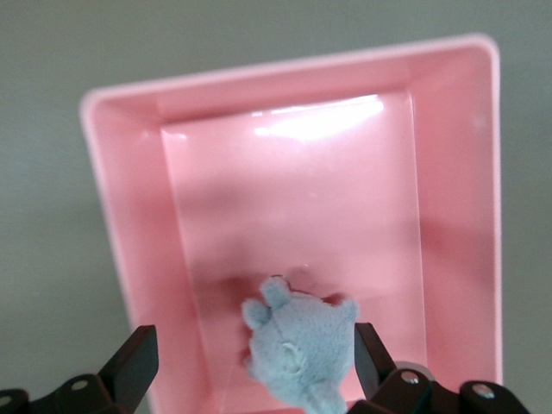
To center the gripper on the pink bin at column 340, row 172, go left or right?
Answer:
Right, that's it.
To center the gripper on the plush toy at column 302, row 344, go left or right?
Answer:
Right, that's it.
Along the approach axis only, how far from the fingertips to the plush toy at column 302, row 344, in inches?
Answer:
Approximately 3.5 inches.
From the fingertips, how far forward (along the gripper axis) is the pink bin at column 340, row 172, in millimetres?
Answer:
About 142 millimetres.
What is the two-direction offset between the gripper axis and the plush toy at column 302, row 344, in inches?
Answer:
Go 1.2 inches to the right and 2.3 inches down.
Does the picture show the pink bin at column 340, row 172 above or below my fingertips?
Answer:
In the picture, the pink bin at column 340, row 172 is above the fingertips.
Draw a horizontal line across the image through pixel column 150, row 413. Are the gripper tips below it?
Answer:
No.
